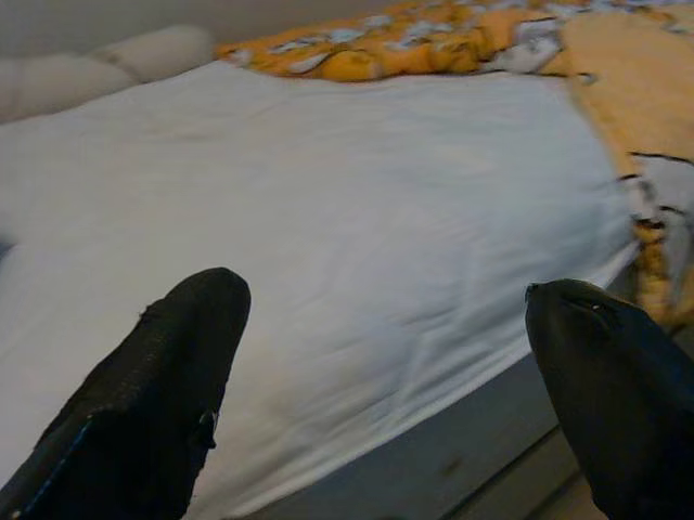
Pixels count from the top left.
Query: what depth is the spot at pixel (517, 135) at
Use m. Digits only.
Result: 0.58
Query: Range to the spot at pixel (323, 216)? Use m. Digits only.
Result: 0.49
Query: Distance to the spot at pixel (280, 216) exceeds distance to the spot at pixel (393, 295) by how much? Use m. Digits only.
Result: 0.11
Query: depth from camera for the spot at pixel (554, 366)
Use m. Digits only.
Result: 0.09
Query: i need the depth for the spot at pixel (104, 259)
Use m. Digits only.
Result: 0.47
